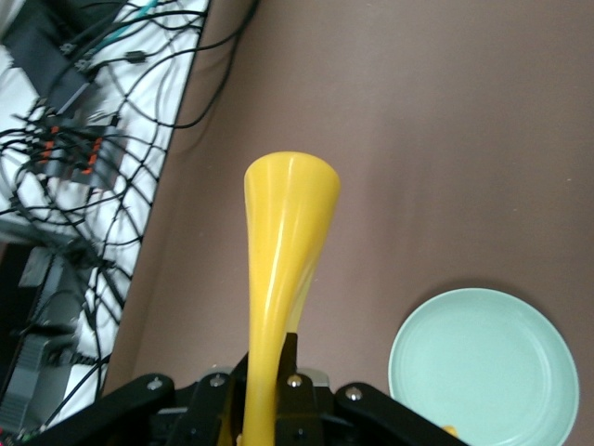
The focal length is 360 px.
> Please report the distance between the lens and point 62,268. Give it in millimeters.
about 480 millimeters
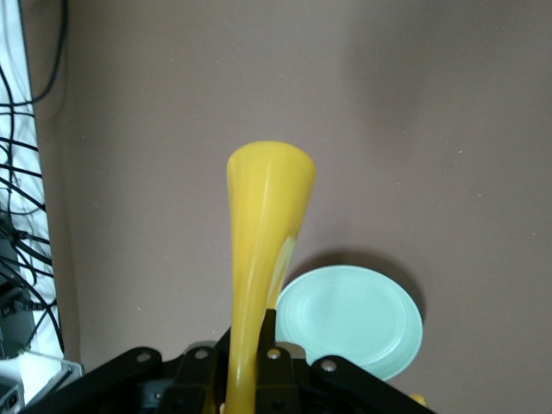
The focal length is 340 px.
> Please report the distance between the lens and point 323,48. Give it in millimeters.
about 355 millimeters
